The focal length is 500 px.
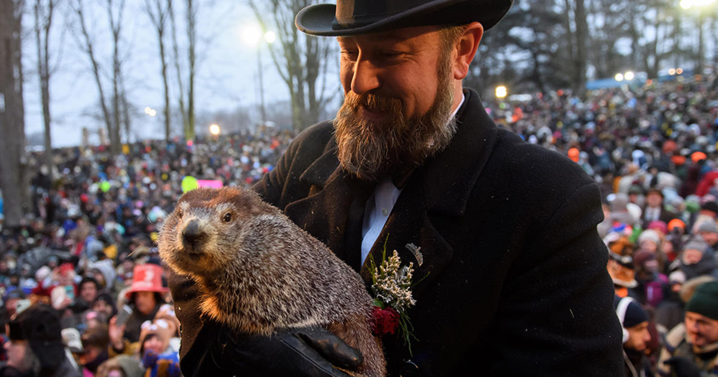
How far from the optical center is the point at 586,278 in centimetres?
173

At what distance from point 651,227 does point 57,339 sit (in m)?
8.37

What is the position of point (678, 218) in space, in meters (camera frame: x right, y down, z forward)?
(5.65, 0.53, 8.87)

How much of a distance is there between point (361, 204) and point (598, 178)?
1421 centimetres

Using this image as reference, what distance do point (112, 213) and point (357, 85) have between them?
1694cm

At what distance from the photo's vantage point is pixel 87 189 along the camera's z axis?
70.5 feet

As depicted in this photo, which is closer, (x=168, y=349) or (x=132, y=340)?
(x=168, y=349)

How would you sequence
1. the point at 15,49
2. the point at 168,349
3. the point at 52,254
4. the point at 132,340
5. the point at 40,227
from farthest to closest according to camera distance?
1. the point at 15,49
2. the point at 40,227
3. the point at 52,254
4. the point at 132,340
5. the point at 168,349

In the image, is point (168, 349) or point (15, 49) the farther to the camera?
point (15, 49)

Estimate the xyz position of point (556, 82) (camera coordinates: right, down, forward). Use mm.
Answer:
(15543, -8373, 39594)

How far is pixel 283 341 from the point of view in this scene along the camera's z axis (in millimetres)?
1791

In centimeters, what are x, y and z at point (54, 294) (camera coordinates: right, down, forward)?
(-439, 152, 725)

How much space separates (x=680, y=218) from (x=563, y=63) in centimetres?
3348

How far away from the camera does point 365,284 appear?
2.08 m

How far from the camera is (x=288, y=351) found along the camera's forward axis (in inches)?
69.5

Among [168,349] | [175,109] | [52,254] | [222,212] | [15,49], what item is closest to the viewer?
[222,212]

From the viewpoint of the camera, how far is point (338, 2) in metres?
2.07

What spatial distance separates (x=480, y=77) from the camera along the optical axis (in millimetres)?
35438

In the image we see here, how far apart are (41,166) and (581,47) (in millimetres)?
29514

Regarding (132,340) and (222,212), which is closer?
(222,212)

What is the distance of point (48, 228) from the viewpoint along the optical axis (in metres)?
14.2

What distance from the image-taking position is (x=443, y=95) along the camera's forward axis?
6.59 feet

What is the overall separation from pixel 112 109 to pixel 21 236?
22.9m
